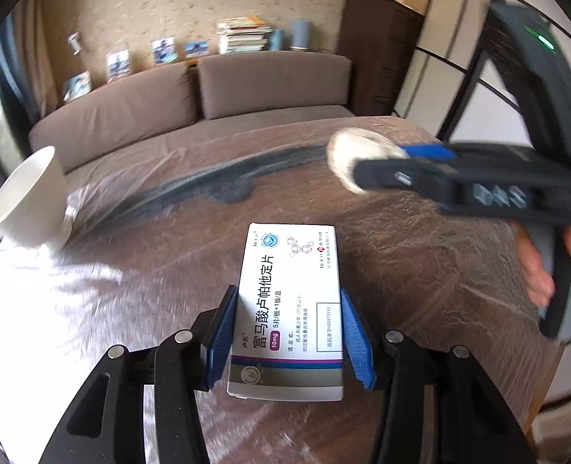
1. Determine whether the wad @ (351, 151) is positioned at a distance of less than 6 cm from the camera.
No.
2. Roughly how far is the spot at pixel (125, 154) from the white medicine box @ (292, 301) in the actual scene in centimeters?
119
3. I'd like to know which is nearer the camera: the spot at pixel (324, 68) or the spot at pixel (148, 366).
spot at pixel (148, 366)
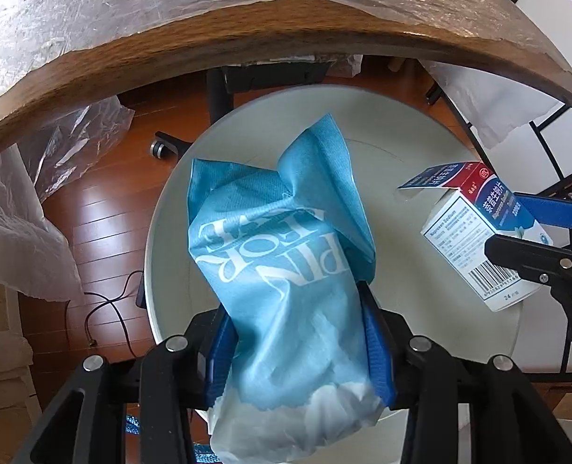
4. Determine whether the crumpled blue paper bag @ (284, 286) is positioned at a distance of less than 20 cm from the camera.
Yes.
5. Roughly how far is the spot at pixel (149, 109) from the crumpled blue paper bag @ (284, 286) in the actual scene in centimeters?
121
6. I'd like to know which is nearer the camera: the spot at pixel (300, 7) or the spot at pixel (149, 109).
spot at pixel (300, 7)
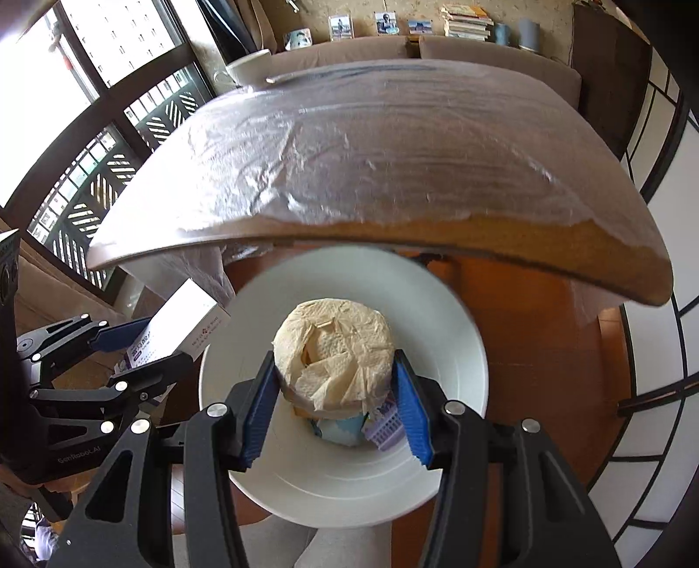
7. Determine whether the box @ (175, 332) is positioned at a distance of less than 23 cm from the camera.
Yes.
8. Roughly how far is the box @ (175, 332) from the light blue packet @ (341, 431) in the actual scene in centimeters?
32
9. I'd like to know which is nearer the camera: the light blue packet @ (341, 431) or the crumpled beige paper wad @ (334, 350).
crumpled beige paper wad
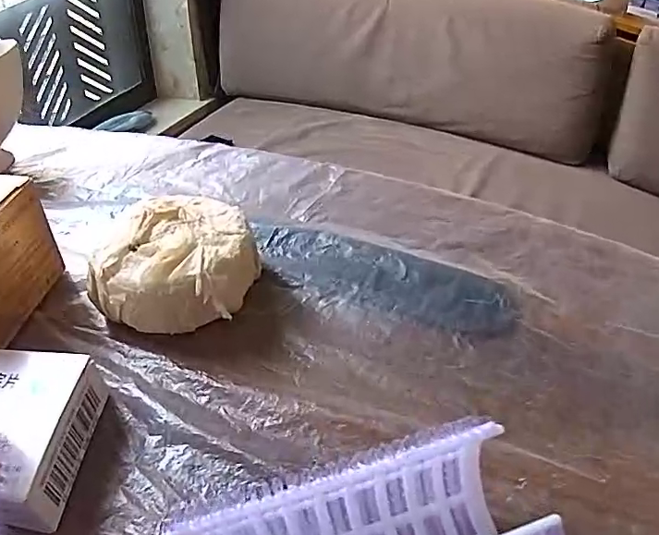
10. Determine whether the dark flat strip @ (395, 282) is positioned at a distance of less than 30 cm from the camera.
Yes.
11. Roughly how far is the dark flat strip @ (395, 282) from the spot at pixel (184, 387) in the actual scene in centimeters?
8
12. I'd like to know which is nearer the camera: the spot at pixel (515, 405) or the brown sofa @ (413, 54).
spot at pixel (515, 405)
